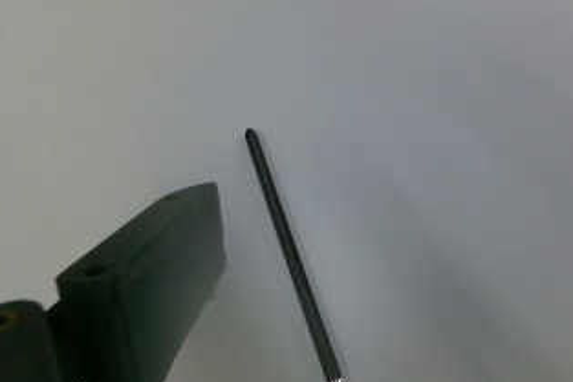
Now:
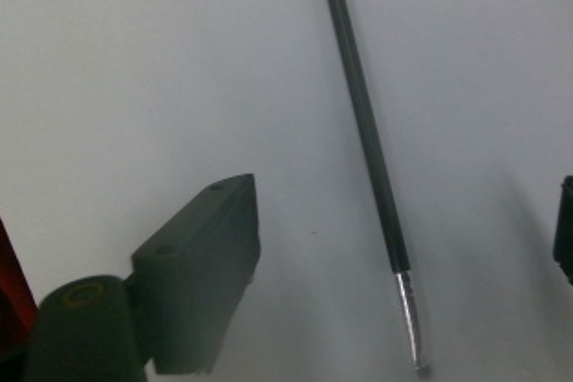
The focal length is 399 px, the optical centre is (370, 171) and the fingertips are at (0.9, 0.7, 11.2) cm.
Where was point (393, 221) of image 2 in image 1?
[318, 326]
